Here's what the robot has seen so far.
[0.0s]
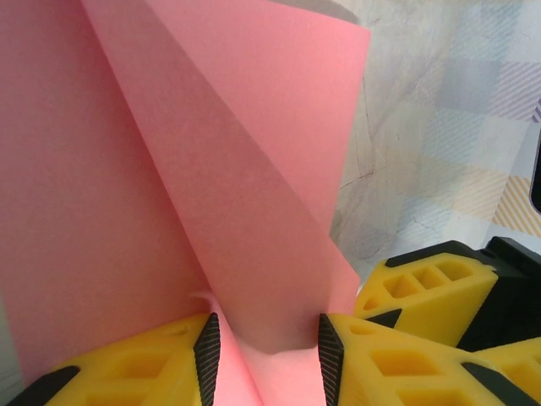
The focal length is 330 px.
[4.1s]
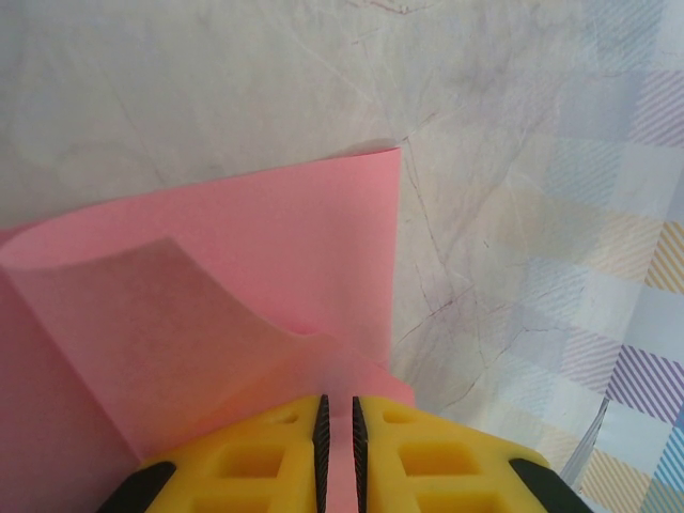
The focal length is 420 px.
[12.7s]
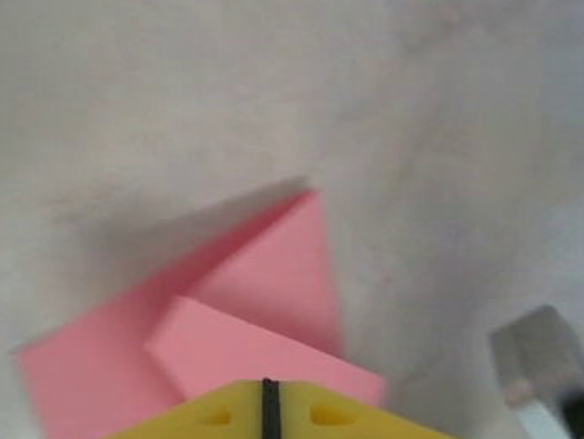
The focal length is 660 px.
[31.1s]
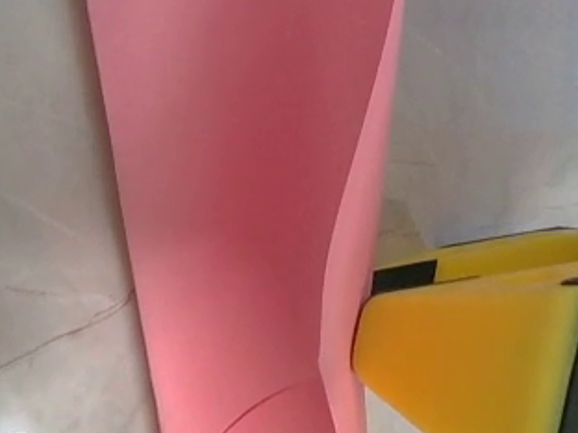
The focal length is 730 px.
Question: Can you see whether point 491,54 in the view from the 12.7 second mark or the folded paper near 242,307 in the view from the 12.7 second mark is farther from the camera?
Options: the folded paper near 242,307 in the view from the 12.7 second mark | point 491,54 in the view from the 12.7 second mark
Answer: point 491,54 in the view from the 12.7 second mark

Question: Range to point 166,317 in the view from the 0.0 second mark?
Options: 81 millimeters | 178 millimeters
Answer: 81 millimeters

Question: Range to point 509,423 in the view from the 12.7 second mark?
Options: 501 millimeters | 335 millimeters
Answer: 335 millimeters

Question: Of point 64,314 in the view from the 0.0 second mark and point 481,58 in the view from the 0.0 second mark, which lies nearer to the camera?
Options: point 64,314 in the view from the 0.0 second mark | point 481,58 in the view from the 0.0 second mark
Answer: point 64,314 in the view from the 0.0 second mark

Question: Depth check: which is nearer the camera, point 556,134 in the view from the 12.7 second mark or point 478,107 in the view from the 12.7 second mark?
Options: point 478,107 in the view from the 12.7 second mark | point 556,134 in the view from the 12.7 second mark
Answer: point 478,107 in the view from the 12.7 second mark

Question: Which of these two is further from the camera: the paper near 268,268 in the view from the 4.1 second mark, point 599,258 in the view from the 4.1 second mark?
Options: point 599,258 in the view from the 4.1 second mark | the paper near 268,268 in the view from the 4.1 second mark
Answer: point 599,258 in the view from the 4.1 second mark

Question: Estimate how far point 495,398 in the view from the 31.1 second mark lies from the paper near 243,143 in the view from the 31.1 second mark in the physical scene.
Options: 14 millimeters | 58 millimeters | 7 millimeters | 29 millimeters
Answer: 58 millimeters

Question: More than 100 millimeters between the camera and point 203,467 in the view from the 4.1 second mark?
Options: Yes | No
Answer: No

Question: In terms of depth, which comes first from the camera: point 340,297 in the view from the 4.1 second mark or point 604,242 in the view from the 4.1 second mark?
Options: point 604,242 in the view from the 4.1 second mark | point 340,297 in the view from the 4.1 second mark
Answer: point 340,297 in the view from the 4.1 second mark

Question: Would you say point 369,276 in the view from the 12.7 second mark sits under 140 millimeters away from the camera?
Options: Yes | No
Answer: No

